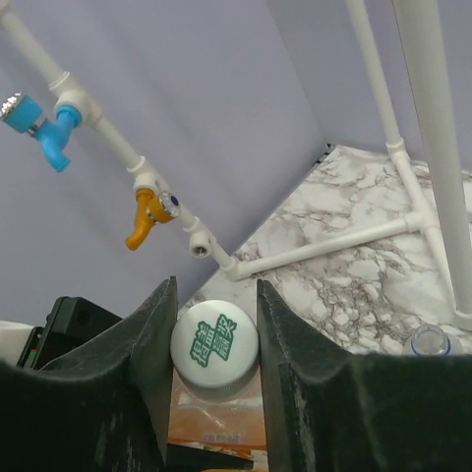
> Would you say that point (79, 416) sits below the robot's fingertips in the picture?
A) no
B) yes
B
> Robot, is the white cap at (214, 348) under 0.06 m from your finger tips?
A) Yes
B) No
A
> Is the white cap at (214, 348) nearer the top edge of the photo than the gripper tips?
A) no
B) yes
A
